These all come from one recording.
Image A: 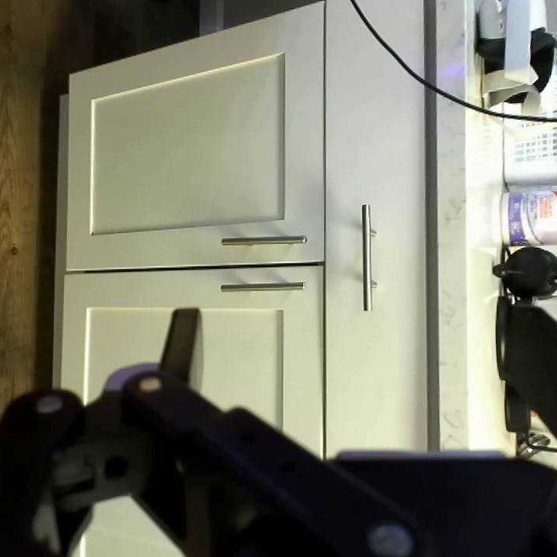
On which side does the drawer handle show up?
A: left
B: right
B
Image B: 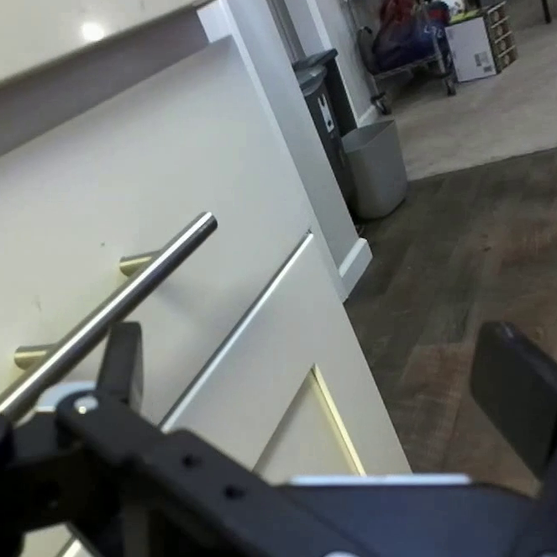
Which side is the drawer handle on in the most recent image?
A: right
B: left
B
